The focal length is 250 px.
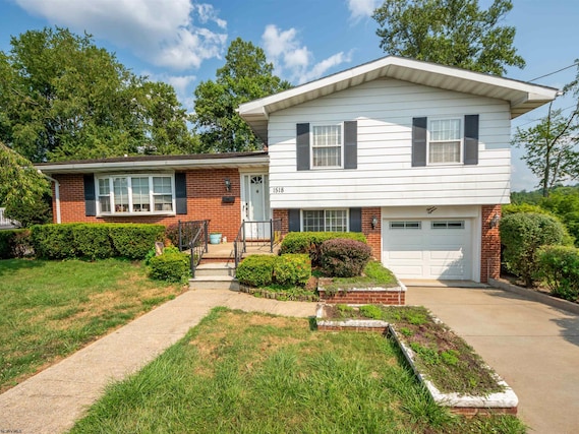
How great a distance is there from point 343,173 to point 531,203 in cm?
727

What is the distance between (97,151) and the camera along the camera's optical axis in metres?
20.1

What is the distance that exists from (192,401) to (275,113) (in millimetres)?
7021

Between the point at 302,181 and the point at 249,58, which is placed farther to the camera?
the point at 249,58

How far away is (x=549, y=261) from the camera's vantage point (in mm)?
5357

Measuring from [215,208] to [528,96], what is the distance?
31.1 ft

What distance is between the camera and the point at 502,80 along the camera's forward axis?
6.11 m

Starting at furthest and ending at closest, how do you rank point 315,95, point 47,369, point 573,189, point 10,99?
point 10,99 → point 573,189 → point 315,95 → point 47,369

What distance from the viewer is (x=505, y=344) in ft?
11.8

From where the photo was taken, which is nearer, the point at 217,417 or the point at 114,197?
the point at 217,417

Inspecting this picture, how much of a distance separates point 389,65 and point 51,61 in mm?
29231

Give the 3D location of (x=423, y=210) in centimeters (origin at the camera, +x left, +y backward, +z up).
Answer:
(-407, -733, 18)

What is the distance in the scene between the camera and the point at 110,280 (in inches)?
259

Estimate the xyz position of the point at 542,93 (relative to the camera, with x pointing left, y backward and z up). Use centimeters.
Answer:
(-644, -599, 315)

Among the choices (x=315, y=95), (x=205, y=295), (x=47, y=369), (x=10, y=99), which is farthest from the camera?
(x=10, y=99)

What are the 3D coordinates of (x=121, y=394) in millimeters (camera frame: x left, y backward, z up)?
(1629, -2549, -1741)

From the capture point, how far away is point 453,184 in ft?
22.3

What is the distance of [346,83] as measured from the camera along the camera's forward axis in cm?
706

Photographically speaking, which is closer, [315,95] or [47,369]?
[47,369]

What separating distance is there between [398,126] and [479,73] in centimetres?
223

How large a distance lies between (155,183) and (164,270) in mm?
3979

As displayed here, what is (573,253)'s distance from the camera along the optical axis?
16.8ft

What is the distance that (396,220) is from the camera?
7557 millimetres
